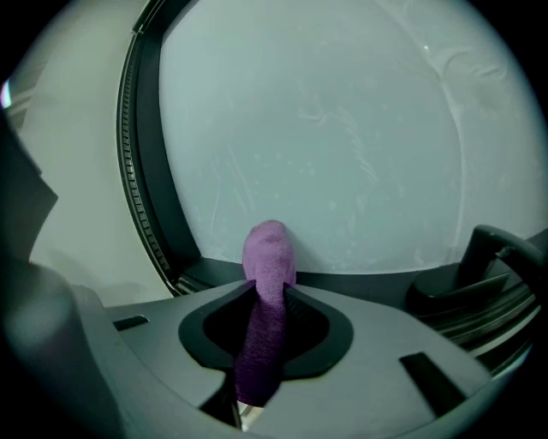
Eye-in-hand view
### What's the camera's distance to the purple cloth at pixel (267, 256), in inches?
Roughly 4.3in

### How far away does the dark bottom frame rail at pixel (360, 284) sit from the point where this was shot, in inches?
Roughly 4.6in

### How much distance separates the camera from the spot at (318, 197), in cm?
Roughly 10.7cm

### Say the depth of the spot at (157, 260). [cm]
Roughly 18.5cm

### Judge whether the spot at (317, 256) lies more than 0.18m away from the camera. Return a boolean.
False

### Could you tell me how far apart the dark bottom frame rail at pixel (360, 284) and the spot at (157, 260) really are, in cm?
Roughly 31.7cm

